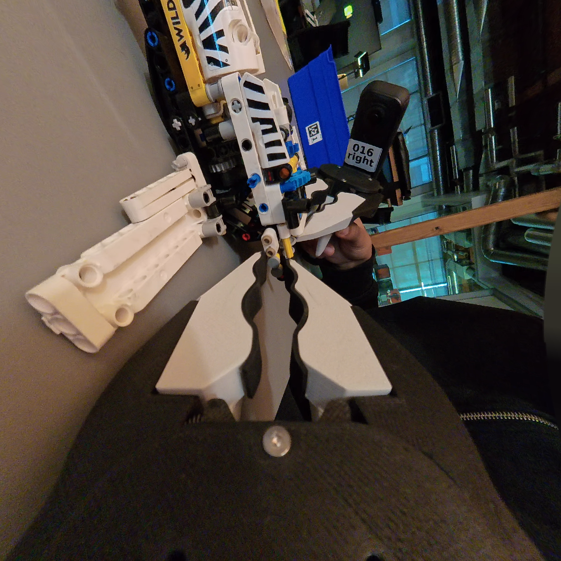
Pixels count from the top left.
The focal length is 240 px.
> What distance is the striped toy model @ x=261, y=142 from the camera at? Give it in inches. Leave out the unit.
4.7
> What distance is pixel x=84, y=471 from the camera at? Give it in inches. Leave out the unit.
1.9
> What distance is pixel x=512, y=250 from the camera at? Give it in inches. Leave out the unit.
131.2
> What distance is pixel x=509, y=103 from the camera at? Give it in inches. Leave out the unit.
129.7
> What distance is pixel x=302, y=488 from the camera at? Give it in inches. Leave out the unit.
1.7
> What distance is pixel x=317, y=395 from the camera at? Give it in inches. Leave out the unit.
2.8
